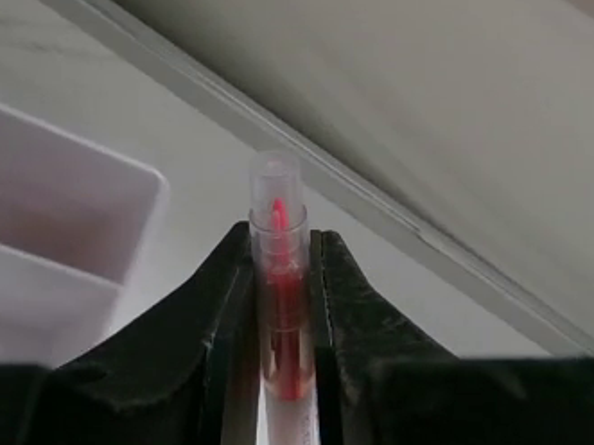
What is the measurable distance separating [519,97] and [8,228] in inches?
12.48

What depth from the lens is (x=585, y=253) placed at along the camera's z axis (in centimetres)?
55.8

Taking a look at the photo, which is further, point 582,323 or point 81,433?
point 582,323

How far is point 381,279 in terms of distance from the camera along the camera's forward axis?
1.768ft

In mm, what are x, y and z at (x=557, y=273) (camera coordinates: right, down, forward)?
(222, 43, 598)

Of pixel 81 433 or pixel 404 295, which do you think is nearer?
pixel 81 433

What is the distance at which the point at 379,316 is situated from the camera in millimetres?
95

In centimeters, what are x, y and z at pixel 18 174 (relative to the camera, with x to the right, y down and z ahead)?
(-12.6, -2.2, 32.1)

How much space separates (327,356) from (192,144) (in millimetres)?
417

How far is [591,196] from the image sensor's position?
501mm

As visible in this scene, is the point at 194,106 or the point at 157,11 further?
the point at 157,11

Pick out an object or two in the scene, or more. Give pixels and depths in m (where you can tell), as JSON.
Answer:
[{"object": "red pen", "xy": [279, 327], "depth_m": 0.134}, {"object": "box", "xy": [6, 243]}]

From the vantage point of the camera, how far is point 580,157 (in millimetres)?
472

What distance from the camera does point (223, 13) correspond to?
0.504 m

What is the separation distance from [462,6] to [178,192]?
0.217 metres

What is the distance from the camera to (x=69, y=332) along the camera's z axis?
34.5 centimetres

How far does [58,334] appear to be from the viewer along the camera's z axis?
35.6cm

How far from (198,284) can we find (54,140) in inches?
8.27
